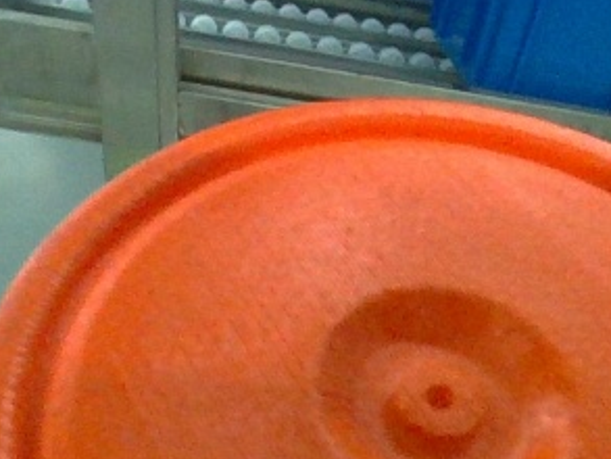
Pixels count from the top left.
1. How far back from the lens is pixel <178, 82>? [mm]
about 726mm
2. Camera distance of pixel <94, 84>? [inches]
about 29.2in
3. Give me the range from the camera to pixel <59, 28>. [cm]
about 72.1cm
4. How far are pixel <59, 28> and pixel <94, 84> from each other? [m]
about 0.055m
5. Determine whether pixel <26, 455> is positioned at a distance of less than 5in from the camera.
yes
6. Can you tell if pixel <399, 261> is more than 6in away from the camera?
no
